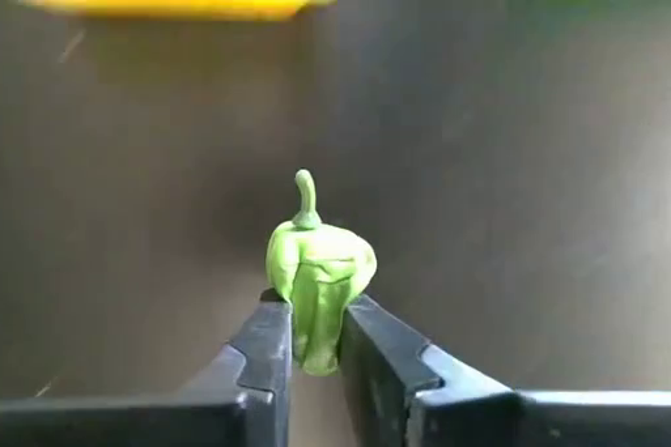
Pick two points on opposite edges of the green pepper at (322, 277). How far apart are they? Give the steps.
Actual size ~ 2.4 cm
Edge pixels: (267, 256), (360, 292)
Size in pixels = sqrt((360 - 267)**2 + (292 - 256)**2) = 100 px
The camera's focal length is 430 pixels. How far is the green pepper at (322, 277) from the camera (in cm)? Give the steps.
Distance = focal length * actual size / size in pixels = 430 * 2.4 / 100 = 10.3 cm
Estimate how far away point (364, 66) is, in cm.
16.8
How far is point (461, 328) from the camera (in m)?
0.189
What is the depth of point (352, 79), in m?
0.169
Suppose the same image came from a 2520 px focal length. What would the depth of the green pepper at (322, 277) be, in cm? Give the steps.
Distance = focal length * actual size / size in pixels = 2520 * 2.4 / 100 = 60.5 cm
